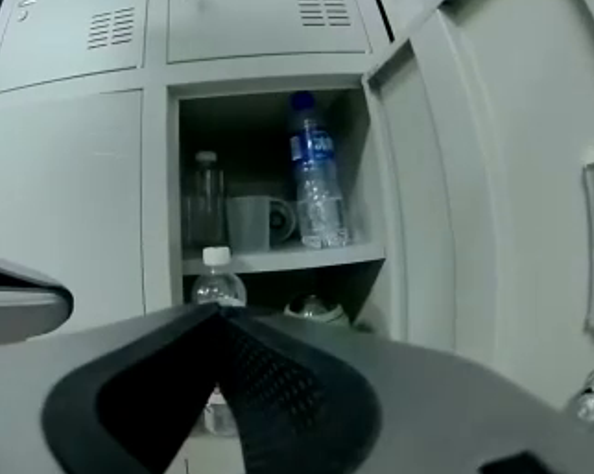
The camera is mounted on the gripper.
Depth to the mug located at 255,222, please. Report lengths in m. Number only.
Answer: 0.365
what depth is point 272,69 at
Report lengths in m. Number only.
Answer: 0.284
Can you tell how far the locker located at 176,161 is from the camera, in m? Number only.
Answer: 0.287
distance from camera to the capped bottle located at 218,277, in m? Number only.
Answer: 0.305
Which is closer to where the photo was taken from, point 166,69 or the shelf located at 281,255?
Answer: point 166,69
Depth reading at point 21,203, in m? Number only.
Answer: 0.227
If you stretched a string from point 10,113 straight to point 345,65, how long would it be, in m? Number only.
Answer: 0.448
